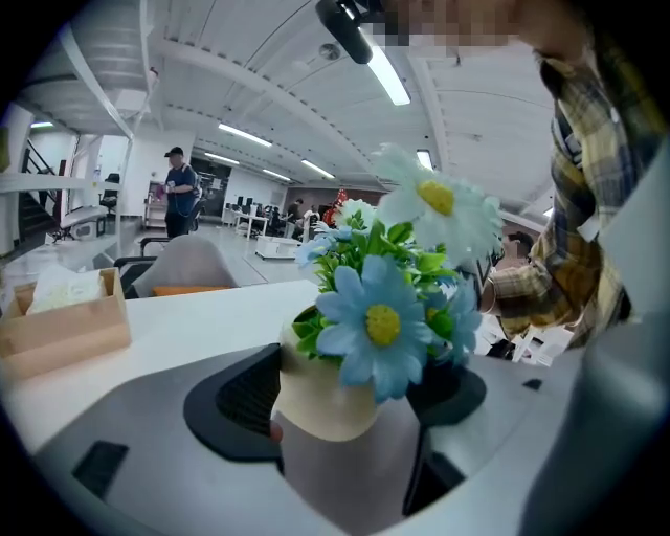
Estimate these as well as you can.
Need depth of the surface at column 278, row 135 from the camera.
about 3.04 m
Need depth of the surface at column 251, row 218 from the camera.
about 4.11 m
Need depth of the surface at column 261, row 253 from the camera.
about 3.12 m
Need depth of the surface at column 262, row 205 from the camera.
about 4.39 m
Need depth of the surface at column 328, row 160 from the camera.
about 4.02 m
Need depth of the surface at column 374, row 191 from the camera.
about 4.36 m
